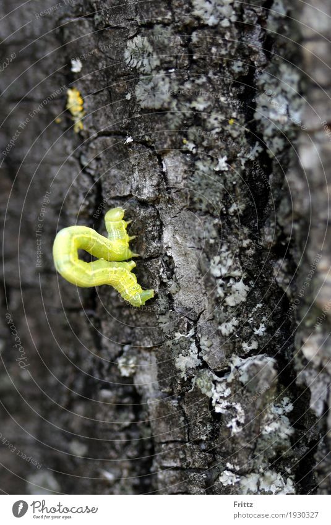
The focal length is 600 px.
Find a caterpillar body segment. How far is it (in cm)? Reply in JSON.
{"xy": [104, 256], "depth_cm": 7.4}
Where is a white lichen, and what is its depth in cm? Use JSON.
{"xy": [140, 55], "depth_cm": 7.0}
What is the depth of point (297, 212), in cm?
6.6
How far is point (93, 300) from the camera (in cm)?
7.9
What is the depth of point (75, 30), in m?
0.075
